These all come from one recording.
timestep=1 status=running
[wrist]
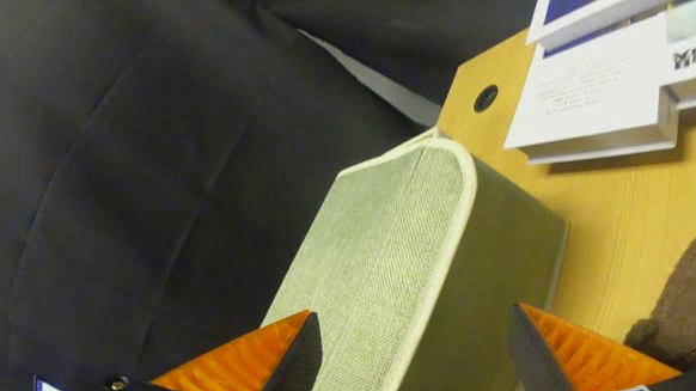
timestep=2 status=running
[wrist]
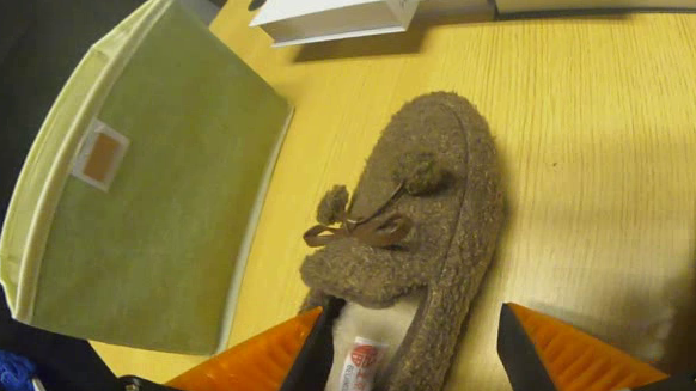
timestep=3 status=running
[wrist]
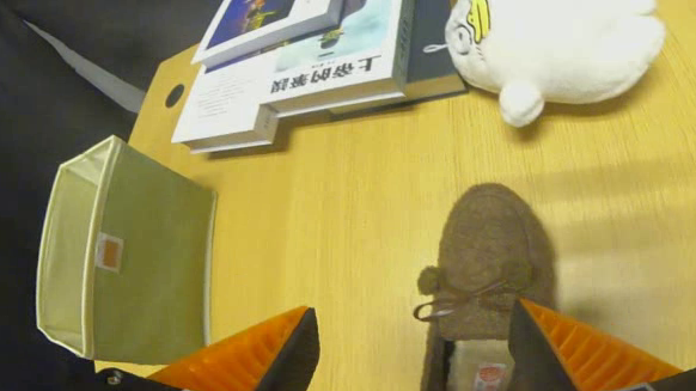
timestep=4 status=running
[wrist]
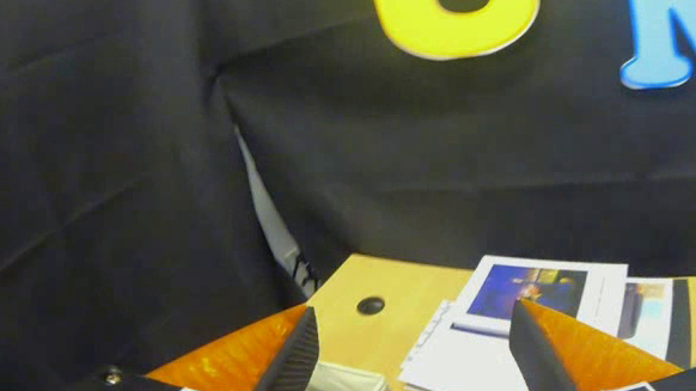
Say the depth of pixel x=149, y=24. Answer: 81.0 centimetres
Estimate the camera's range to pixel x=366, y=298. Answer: 73.7 centimetres
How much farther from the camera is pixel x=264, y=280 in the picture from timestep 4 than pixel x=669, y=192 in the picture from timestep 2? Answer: 98.7 centimetres
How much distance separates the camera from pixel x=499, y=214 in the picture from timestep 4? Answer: 69.1 centimetres
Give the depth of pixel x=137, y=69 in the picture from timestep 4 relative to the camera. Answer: 81.2 centimetres
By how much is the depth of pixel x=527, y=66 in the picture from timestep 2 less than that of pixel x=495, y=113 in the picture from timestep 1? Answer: 30.9 centimetres
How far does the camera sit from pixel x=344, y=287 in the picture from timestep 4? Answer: 79.0 centimetres
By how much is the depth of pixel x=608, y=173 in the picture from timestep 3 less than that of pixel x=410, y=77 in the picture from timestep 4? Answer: 39.8 centimetres
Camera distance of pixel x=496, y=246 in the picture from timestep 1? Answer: 25.9 centimetres
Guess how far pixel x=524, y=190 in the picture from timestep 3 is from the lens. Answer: 30.6 centimetres
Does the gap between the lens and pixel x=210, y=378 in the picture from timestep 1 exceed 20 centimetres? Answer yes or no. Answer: no
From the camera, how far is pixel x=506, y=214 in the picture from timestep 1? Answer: 26.7 centimetres
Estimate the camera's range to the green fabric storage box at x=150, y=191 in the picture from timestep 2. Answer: 23.6 centimetres
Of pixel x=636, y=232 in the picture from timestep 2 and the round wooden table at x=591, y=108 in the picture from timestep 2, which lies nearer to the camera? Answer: pixel x=636, y=232 in the picture from timestep 2
